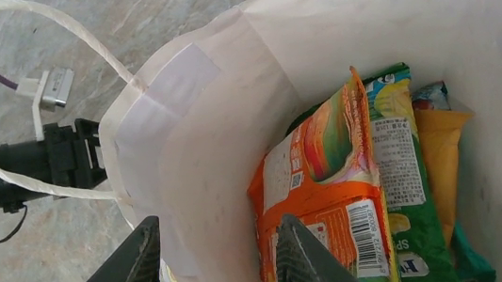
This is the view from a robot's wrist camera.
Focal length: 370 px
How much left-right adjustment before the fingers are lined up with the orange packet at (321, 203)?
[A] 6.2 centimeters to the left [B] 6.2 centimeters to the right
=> B
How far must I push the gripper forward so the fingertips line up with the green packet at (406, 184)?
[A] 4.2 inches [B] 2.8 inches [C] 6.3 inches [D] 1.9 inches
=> A
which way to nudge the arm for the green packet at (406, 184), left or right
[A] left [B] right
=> B
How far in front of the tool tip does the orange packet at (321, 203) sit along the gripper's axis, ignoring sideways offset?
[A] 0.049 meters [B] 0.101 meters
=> B
